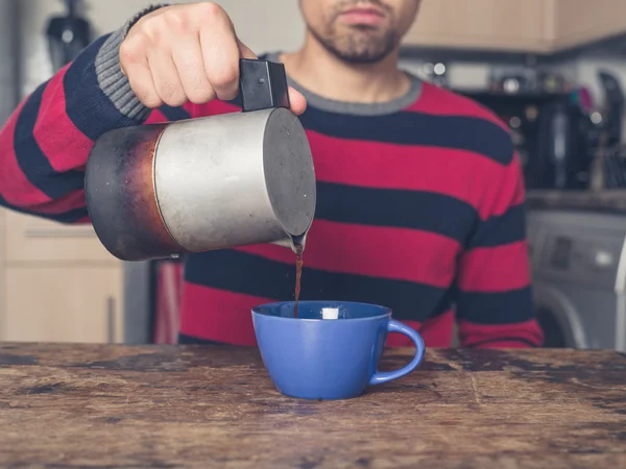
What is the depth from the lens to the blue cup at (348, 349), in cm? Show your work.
Edge pixels: (258, 349), (425, 349)
True size across the line of sight ≈ 13.4 cm
Apparent size = 425 - 258 = 167 px
Focal length ≈ 740 px
Depth = focal length * true size / apparent size = 740 * 13.4 / 167 = 59.4 cm
